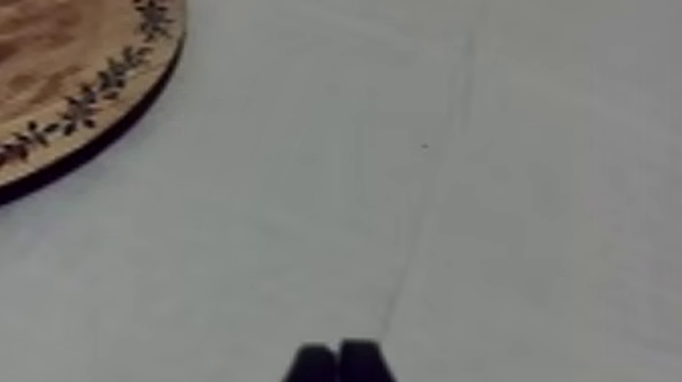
What's farther from the viewpoint: point <336, 178> or point <71, 326>?
A) point <336, 178>
B) point <71, 326>
A
How much distance separates the camera from point <55, 243>?
A) 680 mm
B) 146 mm
C) 315 mm
D) 1472 mm
C
What depth does the camera see point <365, 340> at?
A) 310 mm
B) 161 mm
A
Quick one: depth of point <219, 87>?
A) 654 mm
B) 401 mm
B
